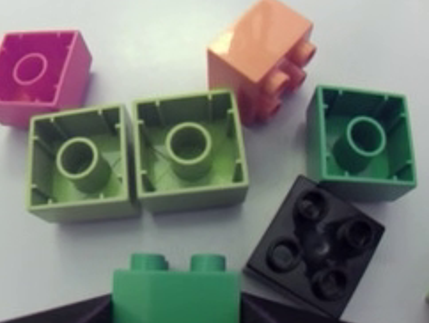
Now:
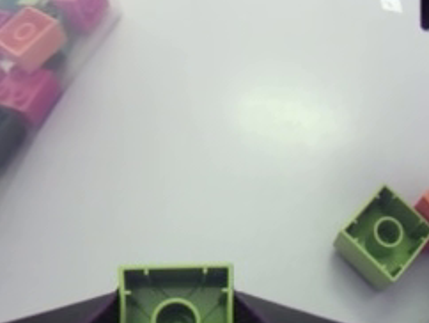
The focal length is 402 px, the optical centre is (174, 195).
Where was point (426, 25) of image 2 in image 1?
out of view
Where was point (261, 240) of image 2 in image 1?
hidden
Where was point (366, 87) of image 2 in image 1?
out of view
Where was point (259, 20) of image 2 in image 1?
out of view
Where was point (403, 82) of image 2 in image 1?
out of view
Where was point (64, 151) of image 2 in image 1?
out of view
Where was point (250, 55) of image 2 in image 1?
out of view
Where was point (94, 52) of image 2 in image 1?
out of view
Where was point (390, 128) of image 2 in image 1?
out of view
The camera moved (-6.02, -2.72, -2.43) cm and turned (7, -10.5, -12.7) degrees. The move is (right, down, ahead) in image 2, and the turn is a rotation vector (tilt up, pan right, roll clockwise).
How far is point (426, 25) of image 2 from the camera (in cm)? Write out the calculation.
Match in image 1: out of view, so can't triangulate
Estimated depth ≈ 12.7 cm
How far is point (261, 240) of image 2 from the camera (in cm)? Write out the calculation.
Match in image 1: hidden, so can't triangulate
Estimated depth ≈ 18.0 cm
